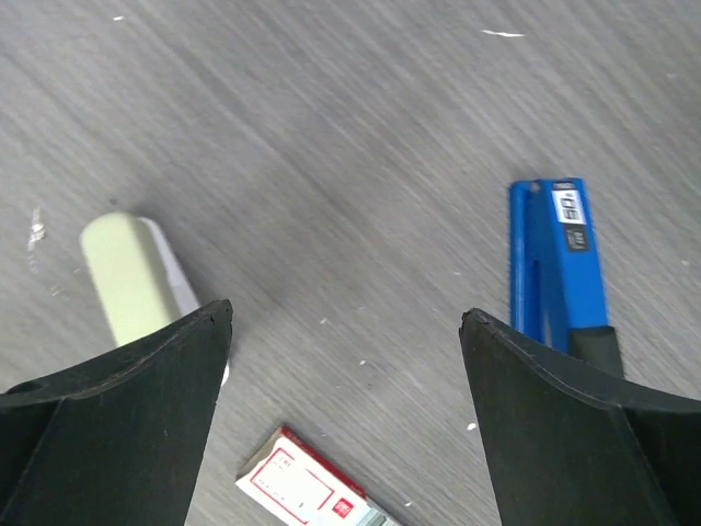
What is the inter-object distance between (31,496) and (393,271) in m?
0.208

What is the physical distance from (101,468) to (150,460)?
0.063ft

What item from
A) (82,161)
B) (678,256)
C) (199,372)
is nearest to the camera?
(199,372)

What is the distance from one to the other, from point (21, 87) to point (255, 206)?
0.141 meters

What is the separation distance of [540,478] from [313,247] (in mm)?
181

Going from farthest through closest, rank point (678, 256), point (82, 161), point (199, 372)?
point (678, 256), point (82, 161), point (199, 372)

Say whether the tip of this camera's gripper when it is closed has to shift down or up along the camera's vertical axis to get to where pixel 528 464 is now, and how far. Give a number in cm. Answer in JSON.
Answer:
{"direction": "down", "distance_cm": 2.6}

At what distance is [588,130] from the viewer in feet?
0.859

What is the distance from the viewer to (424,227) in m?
0.256

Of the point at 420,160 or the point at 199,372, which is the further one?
the point at 420,160

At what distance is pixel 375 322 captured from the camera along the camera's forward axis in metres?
0.256

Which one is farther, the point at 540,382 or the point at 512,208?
the point at 512,208

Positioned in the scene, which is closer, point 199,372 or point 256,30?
point 199,372

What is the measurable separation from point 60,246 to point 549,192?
0.269 meters

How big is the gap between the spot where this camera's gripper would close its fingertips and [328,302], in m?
0.104

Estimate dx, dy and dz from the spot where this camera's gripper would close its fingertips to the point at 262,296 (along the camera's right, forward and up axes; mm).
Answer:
(-49, 99, -2)

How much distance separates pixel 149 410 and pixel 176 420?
0.051ft

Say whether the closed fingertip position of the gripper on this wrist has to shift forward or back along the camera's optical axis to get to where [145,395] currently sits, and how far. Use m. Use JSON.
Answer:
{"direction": "back", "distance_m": 0.060}

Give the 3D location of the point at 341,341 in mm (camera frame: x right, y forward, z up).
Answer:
(-7, 255, -47)

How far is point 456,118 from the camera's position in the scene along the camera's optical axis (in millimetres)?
254

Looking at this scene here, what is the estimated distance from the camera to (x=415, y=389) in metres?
0.261

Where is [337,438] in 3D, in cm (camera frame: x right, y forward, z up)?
(-0.9, 25.8, -10.6)

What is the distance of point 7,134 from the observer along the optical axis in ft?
0.759

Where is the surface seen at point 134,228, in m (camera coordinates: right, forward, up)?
(-0.105, 0.205, 0.016)

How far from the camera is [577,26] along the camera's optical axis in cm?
25.8

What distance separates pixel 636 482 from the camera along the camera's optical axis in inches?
2.42

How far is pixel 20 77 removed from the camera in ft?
0.756
